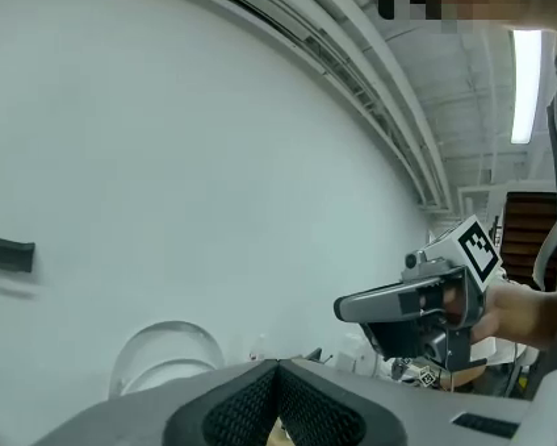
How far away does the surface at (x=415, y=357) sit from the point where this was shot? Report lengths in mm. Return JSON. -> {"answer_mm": 171}
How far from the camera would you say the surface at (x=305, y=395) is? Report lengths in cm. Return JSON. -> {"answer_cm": 6.8}
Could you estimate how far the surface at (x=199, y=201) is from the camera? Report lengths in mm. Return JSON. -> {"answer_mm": 760}
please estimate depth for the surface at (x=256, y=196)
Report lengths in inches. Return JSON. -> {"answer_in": 36.9}
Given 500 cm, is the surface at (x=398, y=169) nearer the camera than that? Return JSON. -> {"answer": true}
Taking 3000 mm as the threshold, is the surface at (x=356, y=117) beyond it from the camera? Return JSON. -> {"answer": false}
